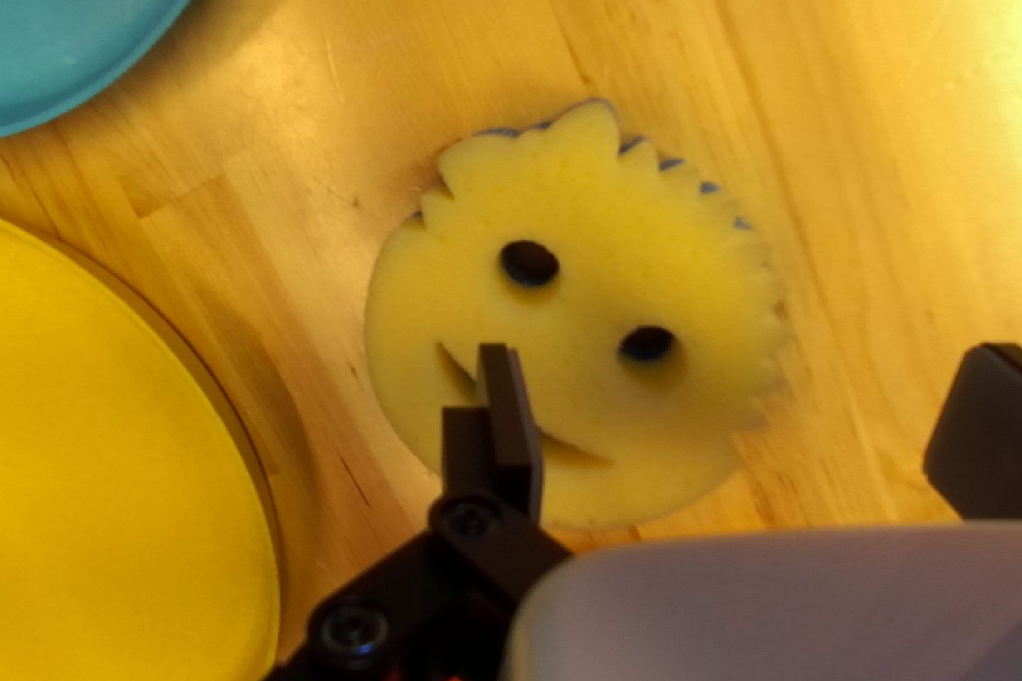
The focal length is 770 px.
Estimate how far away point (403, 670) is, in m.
0.097
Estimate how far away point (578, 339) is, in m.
0.185
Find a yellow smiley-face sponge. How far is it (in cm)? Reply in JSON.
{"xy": [591, 315], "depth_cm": 18.2}
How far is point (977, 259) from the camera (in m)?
0.189
